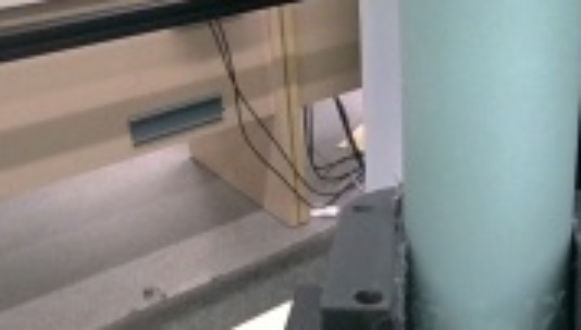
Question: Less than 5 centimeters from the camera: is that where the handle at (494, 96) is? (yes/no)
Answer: No.

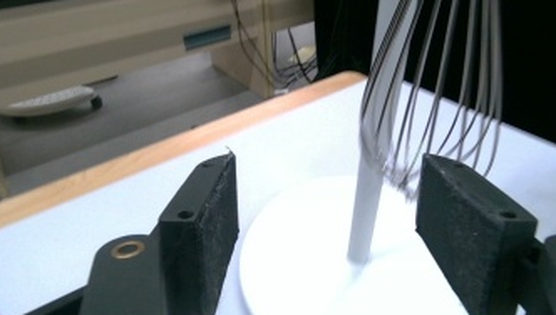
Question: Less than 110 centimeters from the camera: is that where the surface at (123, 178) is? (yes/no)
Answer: Yes.

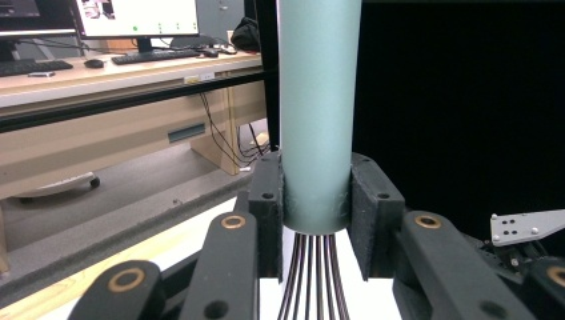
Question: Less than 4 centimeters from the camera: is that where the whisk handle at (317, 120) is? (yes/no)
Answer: No.

